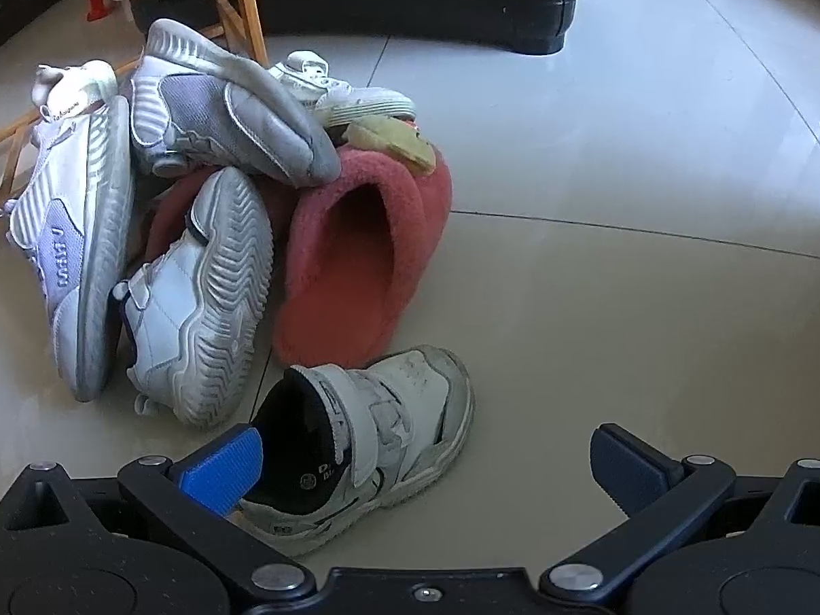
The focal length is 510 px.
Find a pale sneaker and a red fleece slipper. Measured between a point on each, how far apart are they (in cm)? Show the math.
Pale sneaker: pixel (353, 444), depth ~ 21.8 cm
Red fleece slipper: pixel (365, 235), depth ~ 34.0 cm
Offset across the image ~ 10.9 cm
Depth offset = 34.0 - 21.8 = 12.2 cm
Distance = sqrt(offset across the image**2 + depth offset**2) = sqrt(10.9**2 + 12.2**2) = 16.4 cm
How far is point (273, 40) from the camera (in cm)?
60.5
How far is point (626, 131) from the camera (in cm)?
47.3
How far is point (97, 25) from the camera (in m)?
0.79
